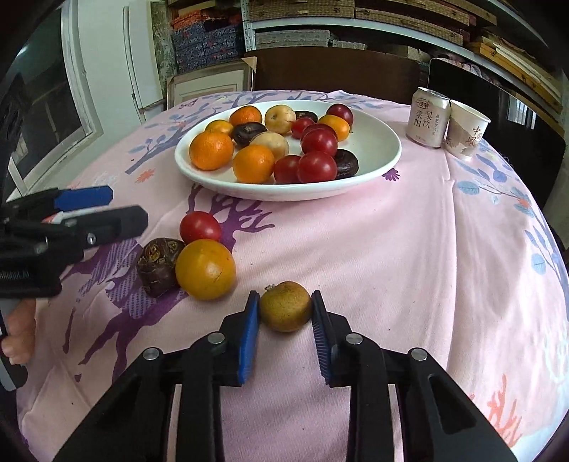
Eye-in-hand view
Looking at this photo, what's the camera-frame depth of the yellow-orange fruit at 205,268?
4.5 in
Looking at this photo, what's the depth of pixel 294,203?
7.1 in
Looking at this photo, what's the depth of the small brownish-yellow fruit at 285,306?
4.2 in
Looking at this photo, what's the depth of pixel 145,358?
2.4 in
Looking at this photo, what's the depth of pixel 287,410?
3.5 in
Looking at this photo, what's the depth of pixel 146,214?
4.2 in
